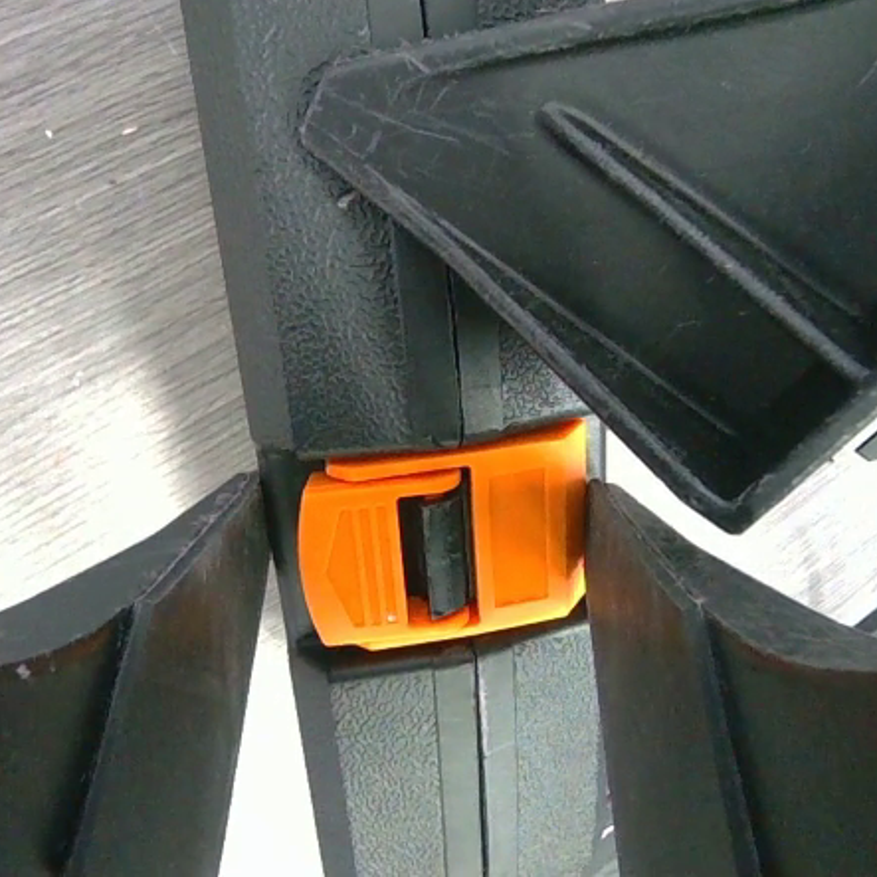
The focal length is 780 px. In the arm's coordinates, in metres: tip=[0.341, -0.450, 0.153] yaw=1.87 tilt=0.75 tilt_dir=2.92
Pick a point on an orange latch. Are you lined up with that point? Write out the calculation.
Orange latch: at (531, 476)
Where the gripper would land, going straight down: (420, 493)
Error right in the picture ≈ 0.010 m
Error up in the picture ≈ 0.009 m
Picture right, in the arm's axes = (cos(yaw), sin(yaw)) = (cos(1.87), sin(1.87)) = (-0.295, 0.956)
Picture up, in the arm's axes = (-sin(yaw), cos(yaw)) = (-0.956, -0.295)
Move = error right × picture right + error up × picture up = 0.010 × (-0.295, 0.956) + 0.009 × (-0.956, -0.295) = (-0.012, 0.007) m
Target = tip + move = (0.341, -0.450) + (-0.012, 0.007) = (0.329, -0.443) m
Length of the move = √((-0.012)² + 0.007²) = 0.014 m
Lined up (within 0.02 m)? 0.014 < 0.02, so yes
